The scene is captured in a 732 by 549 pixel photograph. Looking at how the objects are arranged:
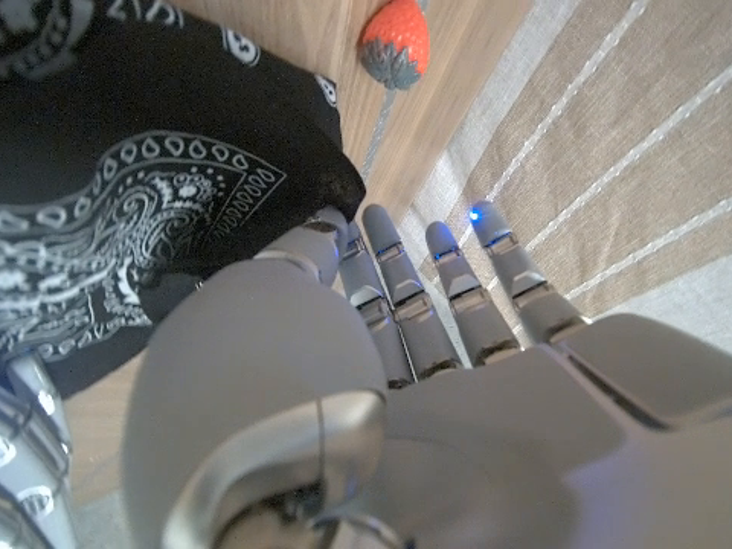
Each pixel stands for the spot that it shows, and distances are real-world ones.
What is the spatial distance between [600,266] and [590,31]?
11.76 inches

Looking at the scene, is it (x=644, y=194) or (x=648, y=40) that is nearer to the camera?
(x=648, y=40)

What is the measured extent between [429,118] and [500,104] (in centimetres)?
15.0

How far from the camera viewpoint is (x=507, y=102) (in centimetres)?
48.3

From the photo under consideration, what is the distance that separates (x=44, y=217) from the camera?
0.399ft

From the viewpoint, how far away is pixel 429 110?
0.40 m

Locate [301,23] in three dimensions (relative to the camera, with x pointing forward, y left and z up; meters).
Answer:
(0.171, 0.031, 0.113)

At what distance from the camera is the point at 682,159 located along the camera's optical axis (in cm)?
37.6

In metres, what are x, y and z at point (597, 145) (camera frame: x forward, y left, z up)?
(0.429, -0.299, 0.153)

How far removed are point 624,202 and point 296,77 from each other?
46.8cm

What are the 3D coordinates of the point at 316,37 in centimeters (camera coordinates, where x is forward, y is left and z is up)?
(18.5, 2.6, 11.6)

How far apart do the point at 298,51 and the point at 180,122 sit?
80mm

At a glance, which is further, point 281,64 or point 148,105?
point 281,64

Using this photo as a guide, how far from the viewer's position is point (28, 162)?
0.351ft

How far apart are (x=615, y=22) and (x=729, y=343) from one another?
0.42 m

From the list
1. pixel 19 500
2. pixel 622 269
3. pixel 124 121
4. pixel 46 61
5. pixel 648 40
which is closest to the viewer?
pixel 46 61

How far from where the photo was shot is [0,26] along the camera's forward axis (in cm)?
9.0

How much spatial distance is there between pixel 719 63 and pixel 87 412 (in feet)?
2.16

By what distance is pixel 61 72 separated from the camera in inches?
4.07

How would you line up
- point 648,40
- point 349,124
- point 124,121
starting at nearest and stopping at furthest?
point 124,121 → point 349,124 → point 648,40

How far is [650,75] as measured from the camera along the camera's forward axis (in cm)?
35.8

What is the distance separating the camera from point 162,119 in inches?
5.18

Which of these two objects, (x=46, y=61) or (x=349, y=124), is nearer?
(x=46, y=61)
